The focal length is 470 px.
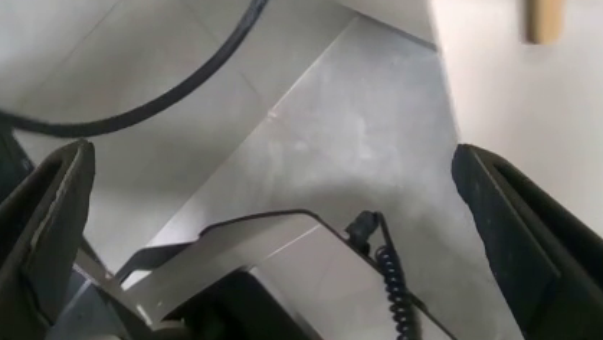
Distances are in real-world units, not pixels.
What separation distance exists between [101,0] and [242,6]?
0.248m

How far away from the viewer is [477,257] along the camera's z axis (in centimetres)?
71.9

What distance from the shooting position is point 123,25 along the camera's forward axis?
682mm

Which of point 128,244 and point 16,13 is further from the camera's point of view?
point 128,244

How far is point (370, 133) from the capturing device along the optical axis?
860mm

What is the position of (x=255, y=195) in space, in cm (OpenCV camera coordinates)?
(-9.5, 5.1, 94.8)

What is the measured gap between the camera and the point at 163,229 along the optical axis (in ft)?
3.308

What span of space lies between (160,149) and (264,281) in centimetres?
43.7

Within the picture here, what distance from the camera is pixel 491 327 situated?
2.213 ft

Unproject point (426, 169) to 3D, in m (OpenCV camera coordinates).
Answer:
(0.199, -0.001, 0.790)

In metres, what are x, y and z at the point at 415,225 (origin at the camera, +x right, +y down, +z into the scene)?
(0.177, 0.088, 0.772)

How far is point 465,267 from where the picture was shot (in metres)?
0.716

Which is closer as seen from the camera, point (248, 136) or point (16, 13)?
point (16, 13)

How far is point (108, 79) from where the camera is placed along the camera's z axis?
0.716 m

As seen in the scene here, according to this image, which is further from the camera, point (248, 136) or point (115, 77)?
point (248, 136)

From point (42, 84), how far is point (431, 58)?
2.111 feet

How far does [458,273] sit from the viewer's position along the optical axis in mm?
718

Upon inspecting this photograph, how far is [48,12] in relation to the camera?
60.2 centimetres

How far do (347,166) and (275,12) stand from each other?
0.306 m

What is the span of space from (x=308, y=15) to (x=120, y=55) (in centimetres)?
36.7

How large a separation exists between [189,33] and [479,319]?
2.018 ft
